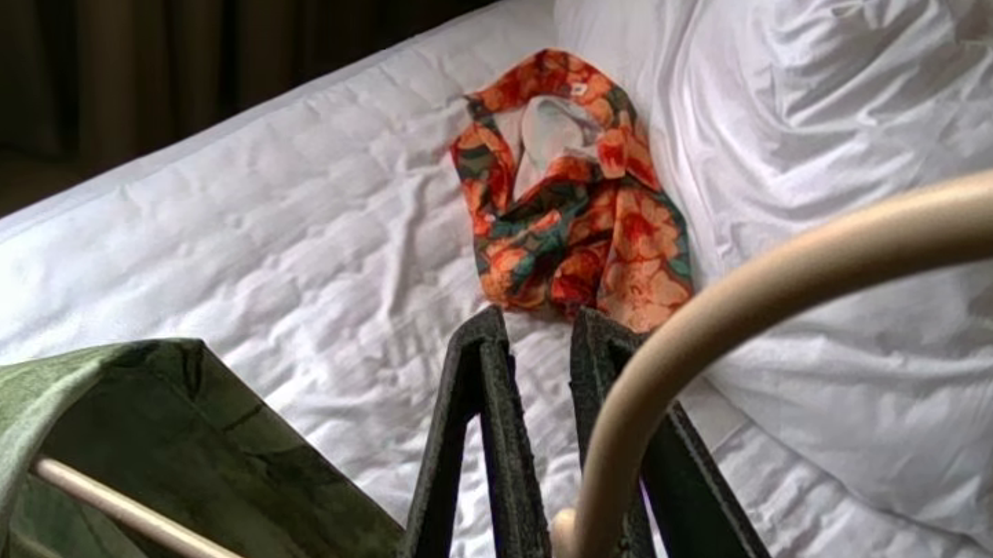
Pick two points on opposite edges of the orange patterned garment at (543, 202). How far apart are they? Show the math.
Real size ≈ 22.2 cm
Endpoints: (471, 219), (656, 176)
Size in pixels = √((656 − 471)² + (219 − 176)²) = 190 px
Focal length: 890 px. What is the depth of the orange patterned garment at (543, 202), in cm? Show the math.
Depth = focal length × real size / size in pixels = 890 × 22.2 / 190 = 104.0 cm
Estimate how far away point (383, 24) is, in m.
2.016
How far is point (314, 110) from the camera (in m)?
1.116
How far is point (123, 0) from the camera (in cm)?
148.3
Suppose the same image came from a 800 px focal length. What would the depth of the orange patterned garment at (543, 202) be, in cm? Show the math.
Depth = focal length × real size / size in pixels = 800 × 22.2 / 190 = 93.5 cm
